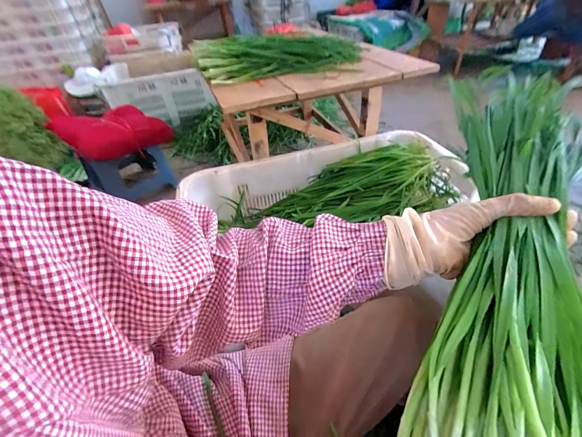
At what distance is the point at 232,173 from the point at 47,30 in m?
2.027

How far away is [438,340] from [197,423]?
0.270 meters

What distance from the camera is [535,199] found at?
25.2 cm

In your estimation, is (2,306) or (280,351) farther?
(280,351)

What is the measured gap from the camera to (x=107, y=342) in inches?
7.14

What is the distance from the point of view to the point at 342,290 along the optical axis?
10.11 inches

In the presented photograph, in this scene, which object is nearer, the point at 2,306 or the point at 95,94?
the point at 2,306

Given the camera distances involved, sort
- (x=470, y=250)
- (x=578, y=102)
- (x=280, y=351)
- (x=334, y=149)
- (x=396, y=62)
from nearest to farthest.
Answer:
(x=470, y=250) → (x=280, y=351) → (x=334, y=149) → (x=396, y=62) → (x=578, y=102)

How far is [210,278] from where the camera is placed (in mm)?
230

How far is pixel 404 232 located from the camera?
0.261m

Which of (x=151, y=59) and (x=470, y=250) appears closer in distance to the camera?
(x=470, y=250)

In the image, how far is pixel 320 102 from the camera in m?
2.122

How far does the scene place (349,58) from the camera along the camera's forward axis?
3.080 ft

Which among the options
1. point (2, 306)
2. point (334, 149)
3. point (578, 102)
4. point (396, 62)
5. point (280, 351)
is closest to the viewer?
point (2, 306)

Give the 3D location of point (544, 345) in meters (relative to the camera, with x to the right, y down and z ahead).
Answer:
(0.162, 0.081, 0.187)

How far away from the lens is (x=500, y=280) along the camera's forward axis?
21.4cm

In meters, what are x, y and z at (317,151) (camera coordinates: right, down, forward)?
(0.074, -0.188, 0.826)

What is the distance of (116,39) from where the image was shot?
2.183 meters

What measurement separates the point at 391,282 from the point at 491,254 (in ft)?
0.268

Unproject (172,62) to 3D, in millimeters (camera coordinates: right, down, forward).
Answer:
(-813, -1069, 2010)

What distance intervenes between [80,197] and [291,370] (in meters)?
0.303

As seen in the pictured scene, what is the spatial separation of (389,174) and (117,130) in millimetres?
1144

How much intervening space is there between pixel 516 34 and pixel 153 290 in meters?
2.754
